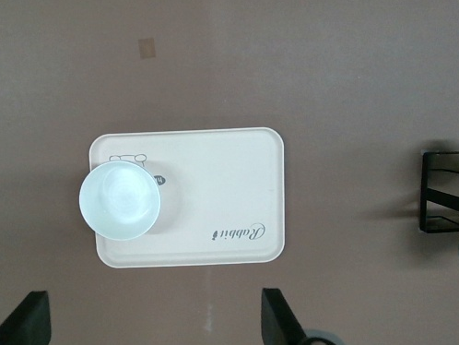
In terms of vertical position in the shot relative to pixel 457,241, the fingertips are further down.
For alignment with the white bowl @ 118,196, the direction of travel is left.
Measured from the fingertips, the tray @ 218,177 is 417 millimetres away.
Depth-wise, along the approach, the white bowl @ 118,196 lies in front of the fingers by 397 millimetres.
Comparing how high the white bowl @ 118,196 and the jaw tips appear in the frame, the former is higher.
